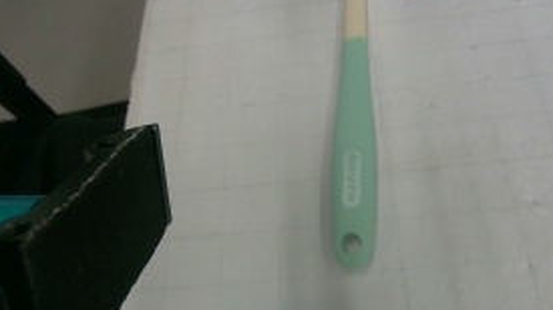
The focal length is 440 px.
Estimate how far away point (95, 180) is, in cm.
6.6
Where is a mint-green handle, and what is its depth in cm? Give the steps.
Position in the image: (354, 156)
Edges: (334, 152), (375, 152)
Apparent size = 375 − 334 = 41 px
Physical size ≈ 1.7 cm
Distance = focal length × physical size ÷ apparent size = 440 × 1.7 ÷ 41 = 18.2 cm
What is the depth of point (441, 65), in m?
0.21
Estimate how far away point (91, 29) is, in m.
1.10
